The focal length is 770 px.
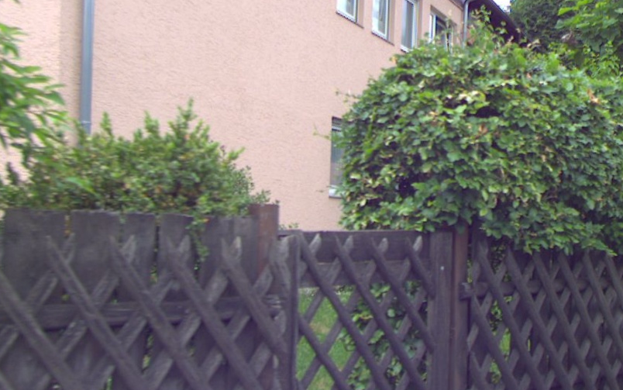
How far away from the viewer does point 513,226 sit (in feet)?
11.9

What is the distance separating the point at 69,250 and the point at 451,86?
209 centimetres

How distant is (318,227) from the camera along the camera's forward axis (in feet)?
10.3

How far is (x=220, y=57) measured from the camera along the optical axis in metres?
8.88

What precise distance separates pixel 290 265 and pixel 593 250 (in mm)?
2074

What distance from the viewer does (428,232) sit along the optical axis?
350 cm

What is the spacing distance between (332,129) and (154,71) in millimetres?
4184

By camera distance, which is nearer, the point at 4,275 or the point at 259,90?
the point at 4,275

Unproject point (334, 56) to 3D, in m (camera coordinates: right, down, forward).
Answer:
(0.35, -1.96, 11.35)

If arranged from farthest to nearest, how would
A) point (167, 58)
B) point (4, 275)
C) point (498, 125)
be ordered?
point (167, 58), point (498, 125), point (4, 275)

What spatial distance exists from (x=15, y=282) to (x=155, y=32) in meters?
5.95

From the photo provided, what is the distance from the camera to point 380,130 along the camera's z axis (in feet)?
12.7

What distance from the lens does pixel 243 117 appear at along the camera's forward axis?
9.33m

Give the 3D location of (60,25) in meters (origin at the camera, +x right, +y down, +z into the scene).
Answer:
(-2.15, -1.40, 6.79)

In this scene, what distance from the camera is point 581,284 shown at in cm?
412

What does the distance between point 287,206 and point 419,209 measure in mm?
887

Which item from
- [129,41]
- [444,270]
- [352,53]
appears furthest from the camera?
[352,53]

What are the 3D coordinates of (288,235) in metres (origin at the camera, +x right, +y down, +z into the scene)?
(-0.08, 0.15, 2.87)

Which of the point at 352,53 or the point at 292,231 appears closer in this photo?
the point at 292,231

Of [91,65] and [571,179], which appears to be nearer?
[571,179]

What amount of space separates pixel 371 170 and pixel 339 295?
2.11 feet

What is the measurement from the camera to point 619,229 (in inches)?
162

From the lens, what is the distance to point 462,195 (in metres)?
3.59
